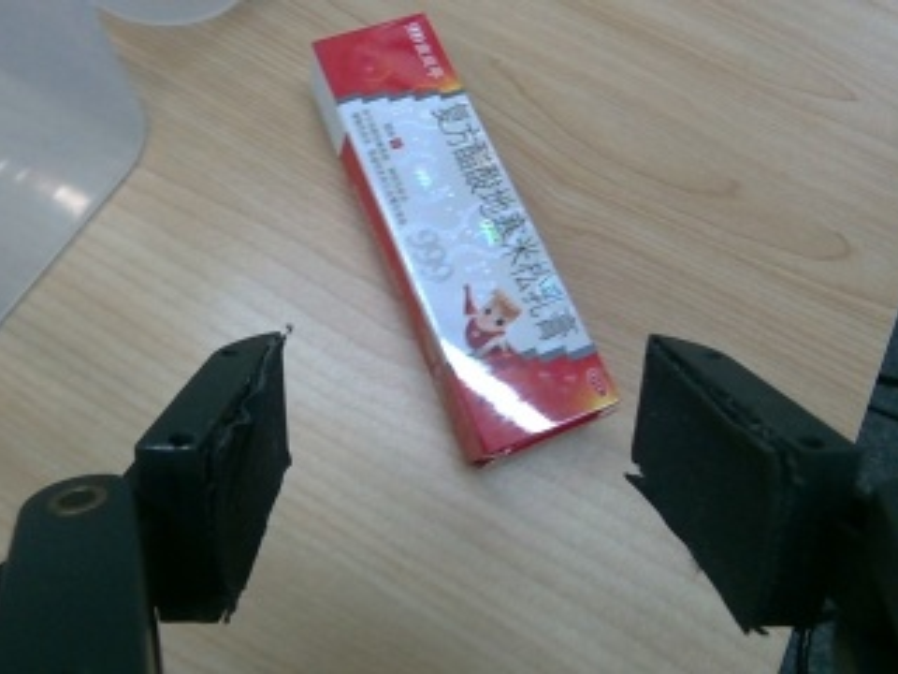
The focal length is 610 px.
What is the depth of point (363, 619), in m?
0.163
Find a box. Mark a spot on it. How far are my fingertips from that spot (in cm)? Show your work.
Where the fingertips would meet: at (457, 372), depth ~ 11.2 cm
Box: at (520, 372), depth ~ 16.2 cm
Forward = object depth - fingertip depth = 16.2 - 11.2 = 5.0 cm
Right of the fingertips ~ 2.1 cm
Down from the fingertips ~ 0.3 cm
Straight-line distance = sqrt(forward**2 + right**2 + down**2) = sqrt(5.0**2 + 2.1**2 + 0.3**2) = 5.4 cm
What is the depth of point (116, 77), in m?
0.213
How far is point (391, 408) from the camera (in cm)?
18.2
